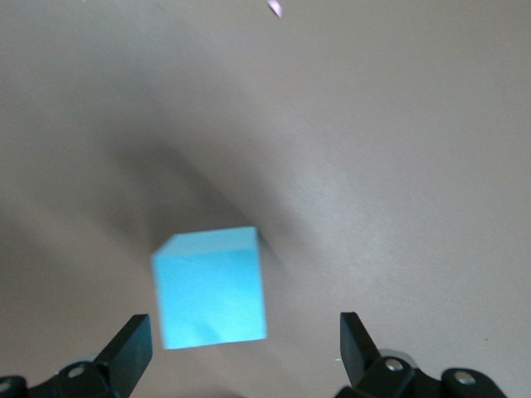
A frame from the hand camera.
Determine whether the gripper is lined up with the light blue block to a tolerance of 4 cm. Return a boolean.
True
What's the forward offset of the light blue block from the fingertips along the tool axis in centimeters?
2.6
